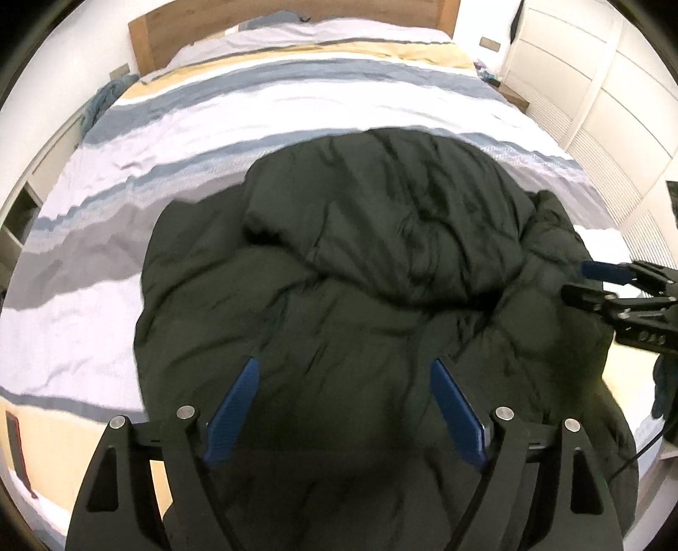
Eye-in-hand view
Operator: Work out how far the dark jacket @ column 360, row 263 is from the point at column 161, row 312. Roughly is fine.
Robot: About 173 millimetres.
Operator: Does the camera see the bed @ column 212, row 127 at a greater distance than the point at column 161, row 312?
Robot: Yes.
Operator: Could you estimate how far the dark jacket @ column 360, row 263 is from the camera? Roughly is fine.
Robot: About 205 millimetres.
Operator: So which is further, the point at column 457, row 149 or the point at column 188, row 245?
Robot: The point at column 457, row 149.
